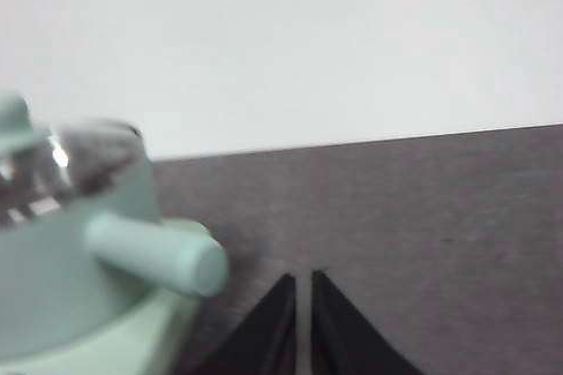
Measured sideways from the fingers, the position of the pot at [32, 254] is 146 mm to the left.
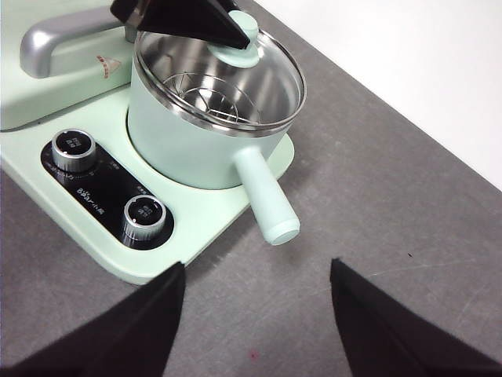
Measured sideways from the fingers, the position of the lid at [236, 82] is 22 mm to the left.
